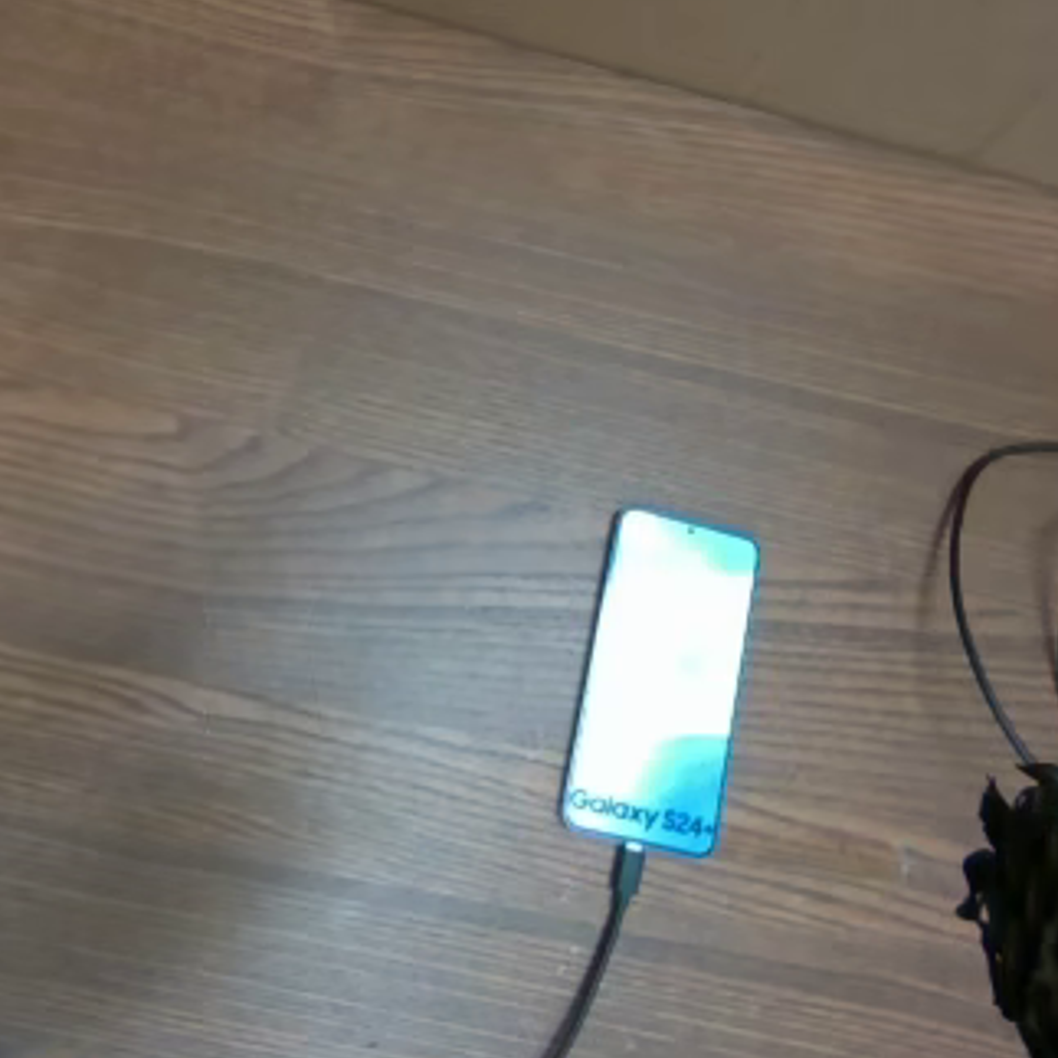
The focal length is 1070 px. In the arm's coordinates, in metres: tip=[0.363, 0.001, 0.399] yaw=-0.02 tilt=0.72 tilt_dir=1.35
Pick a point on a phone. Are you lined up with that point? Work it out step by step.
Phone: pixel (650, 761)
Where the gripper would land if lowered vertically: (255, 776)
Offset right in the picture ≈ 0.185 m
Offset up in the picture ≈ 0.009 m
Picture right, in the arm's axes = (cos(yaw), sin(yaw)) = (cos(-0.02), sin(-0.02)) = (1.000, -0.020)
Picture up, in the arm's axes = (-sin(yaw), cos(yaw)) = (0.020, 1.000)
Move = offset right × picture right + offset up × picture up = 0.185 × (1.000, -0.020) + 0.009 × (0.020, 1.000) = (0.185, 0.005) m
Target = tip + move = (0.363, 0.001) + (0.185, 0.005) = (0.548, 0.006) m
Distance to move = √(0.185² + 0.005²) = 0.185 m
Lined up (within 0.02 m)? 0.185 ≥ 0.02, so no
